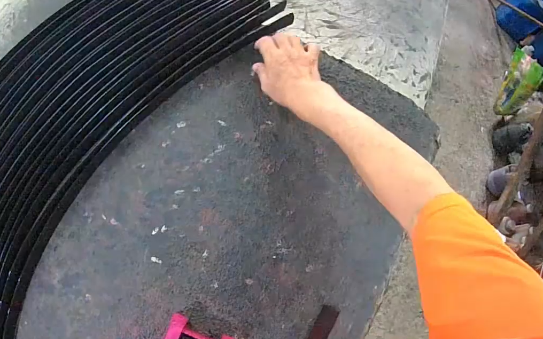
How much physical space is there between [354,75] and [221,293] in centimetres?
43.0

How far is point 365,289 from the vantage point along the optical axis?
18.33 inches

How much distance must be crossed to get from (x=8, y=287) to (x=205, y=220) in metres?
0.356

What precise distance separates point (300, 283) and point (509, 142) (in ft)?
5.527

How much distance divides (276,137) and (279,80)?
3.79 inches

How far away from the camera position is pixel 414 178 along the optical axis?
33.3 centimetres

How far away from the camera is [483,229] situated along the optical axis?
0.829 ft

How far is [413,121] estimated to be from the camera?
1.823 feet

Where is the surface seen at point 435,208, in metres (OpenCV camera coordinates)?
(0.162, 0.033, 0.294)

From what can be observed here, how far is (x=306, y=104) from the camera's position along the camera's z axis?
0.443 meters

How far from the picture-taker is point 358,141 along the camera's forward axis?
38.3 cm

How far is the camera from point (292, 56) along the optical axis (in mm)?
474

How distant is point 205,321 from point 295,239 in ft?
0.588

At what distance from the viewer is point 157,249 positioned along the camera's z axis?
0.450m

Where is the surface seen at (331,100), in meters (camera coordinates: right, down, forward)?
(0.078, -0.093, 0.429)

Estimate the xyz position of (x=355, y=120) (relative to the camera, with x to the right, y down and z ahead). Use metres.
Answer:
(0.103, -0.063, 0.397)

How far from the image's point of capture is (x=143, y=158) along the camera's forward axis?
484mm
